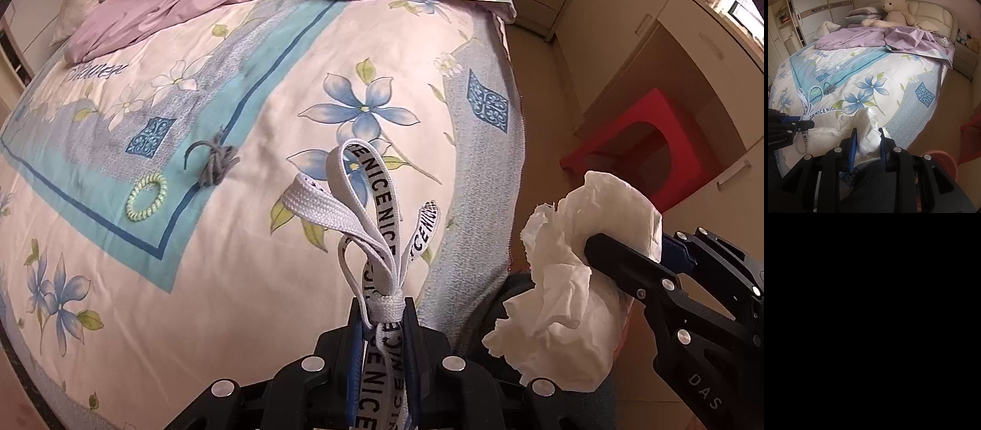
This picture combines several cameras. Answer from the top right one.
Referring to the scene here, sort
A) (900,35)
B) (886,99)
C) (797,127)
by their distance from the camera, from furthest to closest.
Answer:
(900,35), (886,99), (797,127)

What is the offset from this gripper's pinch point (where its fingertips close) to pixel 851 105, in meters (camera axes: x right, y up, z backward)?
(-0.068, 0.040, -0.195)

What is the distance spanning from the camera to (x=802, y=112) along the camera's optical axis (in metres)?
0.335

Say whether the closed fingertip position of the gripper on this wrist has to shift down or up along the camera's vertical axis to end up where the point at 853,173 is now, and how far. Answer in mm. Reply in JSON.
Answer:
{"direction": "down", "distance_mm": 175}

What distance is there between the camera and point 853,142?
0.089 meters

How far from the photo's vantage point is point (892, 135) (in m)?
0.340

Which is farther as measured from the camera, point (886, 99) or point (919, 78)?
point (919, 78)

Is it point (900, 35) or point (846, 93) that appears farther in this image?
point (900, 35)

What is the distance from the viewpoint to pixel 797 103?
36.9cm

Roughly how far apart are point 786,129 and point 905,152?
0.149 metres

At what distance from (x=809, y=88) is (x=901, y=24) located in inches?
52.53

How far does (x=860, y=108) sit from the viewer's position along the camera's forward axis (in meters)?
0.321

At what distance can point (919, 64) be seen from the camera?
18.96 inches

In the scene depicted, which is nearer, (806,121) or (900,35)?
(806,121)

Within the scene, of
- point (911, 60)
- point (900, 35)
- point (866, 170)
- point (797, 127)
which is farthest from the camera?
point (900, 35)

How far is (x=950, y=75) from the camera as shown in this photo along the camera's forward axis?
0.529 metres

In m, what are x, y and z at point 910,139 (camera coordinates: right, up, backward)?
(0.129, -0.117, -0.331)

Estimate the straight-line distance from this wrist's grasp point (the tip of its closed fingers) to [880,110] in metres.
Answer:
0.208

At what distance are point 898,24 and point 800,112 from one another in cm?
139.2

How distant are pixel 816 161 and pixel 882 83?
35.8 cm

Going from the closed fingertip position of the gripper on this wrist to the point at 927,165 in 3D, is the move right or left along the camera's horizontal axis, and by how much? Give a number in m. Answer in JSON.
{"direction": "right", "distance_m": 0.047}

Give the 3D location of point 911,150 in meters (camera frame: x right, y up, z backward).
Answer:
(0.136, -0.161, -0.325)

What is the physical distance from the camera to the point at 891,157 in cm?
7.2

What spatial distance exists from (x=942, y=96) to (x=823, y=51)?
1002 mm

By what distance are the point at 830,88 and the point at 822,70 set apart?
0.232 meters

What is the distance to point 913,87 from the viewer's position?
0.410m

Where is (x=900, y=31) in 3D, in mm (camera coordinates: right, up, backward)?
(195, 526, -554)
